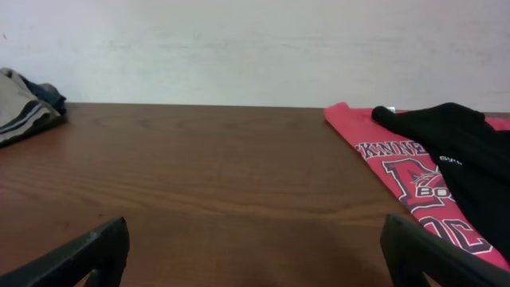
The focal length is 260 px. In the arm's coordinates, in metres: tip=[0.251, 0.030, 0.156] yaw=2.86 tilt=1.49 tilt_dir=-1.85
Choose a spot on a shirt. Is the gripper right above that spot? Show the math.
Shirt: pixel (390, 160)
Going straight down, the gripper lands: below the image
Gap right in the image ≈ 0.206 m
Gap up in the image ≈ 0.274 m
Image right, in the arm's axes = (cos(yaw), sin(yaw)) = (cos(2.86), sin(2.86)) = (-0.961, 0.278)
Image up, in the arm's axes = (-sin(yaw), cos(yaw)) = (-0.278, -0.961)
Move = gap right · image right + gap up · image up = 0.206 · (-0.961, 0.278) + 0.274 · (-0.278, -0.961) = (-0.274, -0.206) m
Goal = tip + move = (0.251, 0.030) + (-0.274, -0.206) = (-0.023, -0.176) m
Length of the move = √((-0.274)² + (-0.206)²) = 0.343 m
Lined up (within 0.02 m)? 0.343 ≥ 0.02, so no
